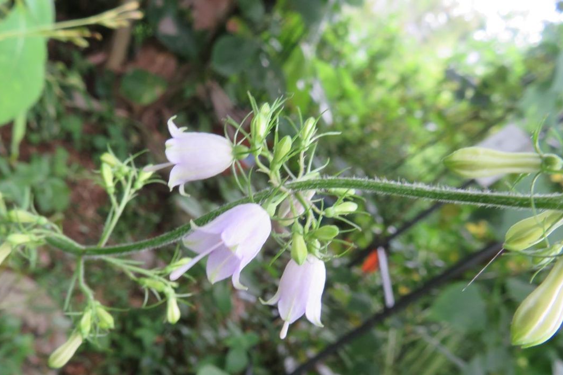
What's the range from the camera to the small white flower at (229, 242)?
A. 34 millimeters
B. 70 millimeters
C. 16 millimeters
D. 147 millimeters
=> D. 147 millimeters
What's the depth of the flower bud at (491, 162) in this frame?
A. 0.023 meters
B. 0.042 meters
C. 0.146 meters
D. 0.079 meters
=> C. 0.146 meters
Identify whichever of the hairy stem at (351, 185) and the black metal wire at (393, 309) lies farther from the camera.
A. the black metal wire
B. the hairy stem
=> A. the black metal wire
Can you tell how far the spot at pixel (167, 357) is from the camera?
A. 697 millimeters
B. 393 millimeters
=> B. 393 millimeters
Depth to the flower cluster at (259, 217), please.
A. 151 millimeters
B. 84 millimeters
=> A. 151 millimeters
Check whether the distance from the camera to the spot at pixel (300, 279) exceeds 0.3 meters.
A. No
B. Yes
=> A. No
